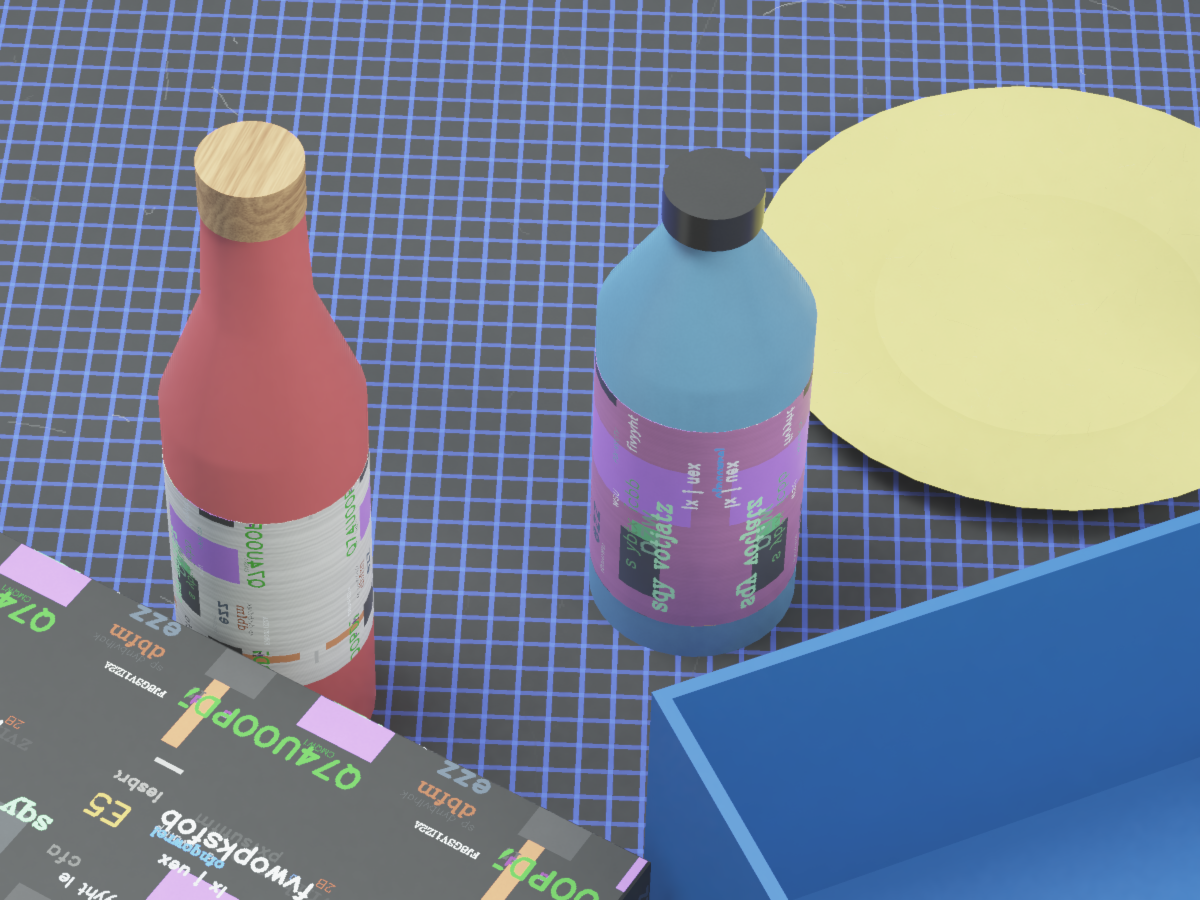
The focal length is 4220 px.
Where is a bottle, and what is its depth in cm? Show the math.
Pixel: (700, 419)
Opposite edges: (594, 393), (809, 410)
Span in the image = sqrt((809 - 594)**2 + (410 - 393)**2) = 216 px
Real span ~ 6.5 cm
Distance = focal length * real span / span in the image = 4220 * 6.5 / 216 = 127.0 cm
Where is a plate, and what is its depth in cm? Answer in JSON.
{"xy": [1008, 294], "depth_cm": 143.6}
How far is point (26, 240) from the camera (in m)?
1.45
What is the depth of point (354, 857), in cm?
119.6
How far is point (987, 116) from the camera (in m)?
1.48
